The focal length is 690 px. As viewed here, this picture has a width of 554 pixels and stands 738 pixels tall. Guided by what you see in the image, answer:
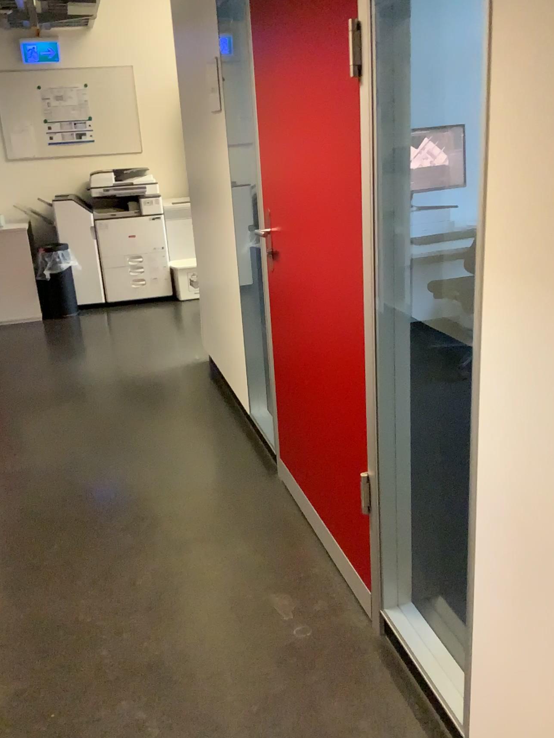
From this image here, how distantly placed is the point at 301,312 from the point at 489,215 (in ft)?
3.84

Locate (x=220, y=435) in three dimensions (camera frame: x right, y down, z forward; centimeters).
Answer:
(-27, 32, 332)

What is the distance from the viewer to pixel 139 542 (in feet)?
8.22

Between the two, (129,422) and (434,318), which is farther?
(129,422)

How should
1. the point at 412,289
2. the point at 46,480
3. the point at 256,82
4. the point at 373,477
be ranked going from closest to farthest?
the point at 412,289 < the point at 373,477 < the point at 256,82 < the point at 46,480

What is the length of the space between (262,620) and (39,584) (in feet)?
2.56

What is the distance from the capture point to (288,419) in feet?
8.59

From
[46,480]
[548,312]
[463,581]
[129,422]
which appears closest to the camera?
[548,312]

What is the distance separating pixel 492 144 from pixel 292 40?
1.09 metres

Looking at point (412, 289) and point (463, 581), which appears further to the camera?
point (463, 581)

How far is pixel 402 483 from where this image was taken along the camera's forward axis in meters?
1.82

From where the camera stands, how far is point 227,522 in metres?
2.61

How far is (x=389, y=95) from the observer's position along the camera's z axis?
4.94ft

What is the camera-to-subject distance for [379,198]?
1.58 m

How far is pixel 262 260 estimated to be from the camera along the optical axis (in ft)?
8.78

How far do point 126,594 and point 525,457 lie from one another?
1.52 m

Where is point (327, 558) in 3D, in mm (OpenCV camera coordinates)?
(173, 646, 2359)

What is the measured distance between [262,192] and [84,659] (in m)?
1.62

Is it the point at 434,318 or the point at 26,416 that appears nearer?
the point at 434,318

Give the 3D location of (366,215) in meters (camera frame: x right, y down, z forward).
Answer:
(0.21, -0.36, 1.62)

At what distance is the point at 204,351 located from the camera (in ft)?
14.6

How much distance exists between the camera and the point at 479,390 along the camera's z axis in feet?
4.16

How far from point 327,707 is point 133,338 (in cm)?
356
